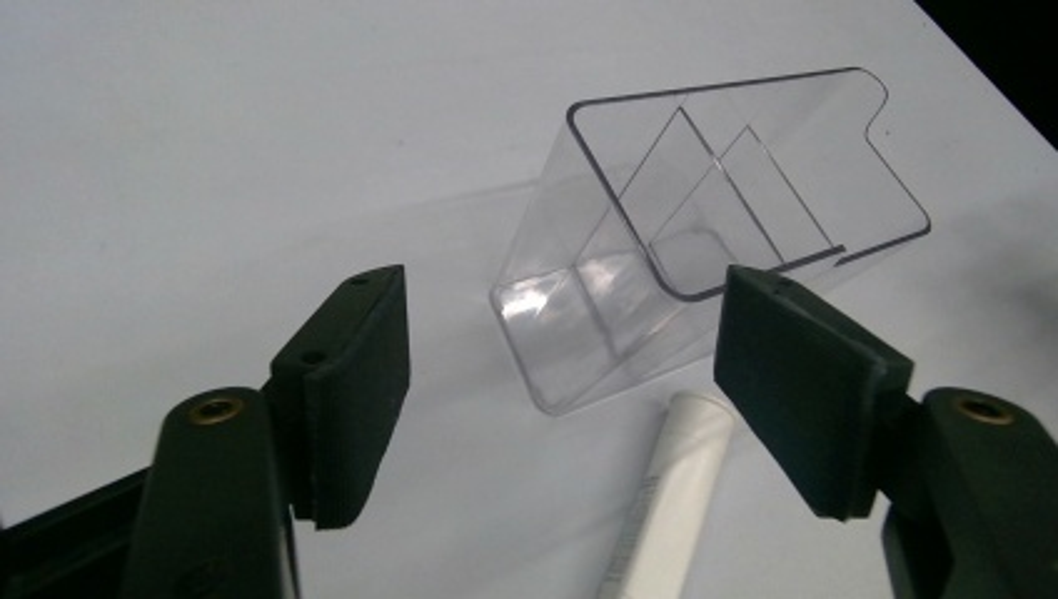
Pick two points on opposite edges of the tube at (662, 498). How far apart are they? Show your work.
Actual size: about 2.2 cm
Opposite edges: (640, 490), (703, 513)
Size in the image = sqrt((703 - 640)^2 + (513 - 490)^2) = 67 px
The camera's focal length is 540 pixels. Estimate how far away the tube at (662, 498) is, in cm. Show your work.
Distance from the camera = focal length * actual size / size in the image = 540 * 2.2 / 67 = 17.7 cm
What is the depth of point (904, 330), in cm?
28.2
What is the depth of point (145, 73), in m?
0.228
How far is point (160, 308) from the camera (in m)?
0.188
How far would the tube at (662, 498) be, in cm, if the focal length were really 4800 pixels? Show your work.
Distance from the camera = focal length * actual size / size in the image = 4800 * 2.2 / 67 = 157.6 cm
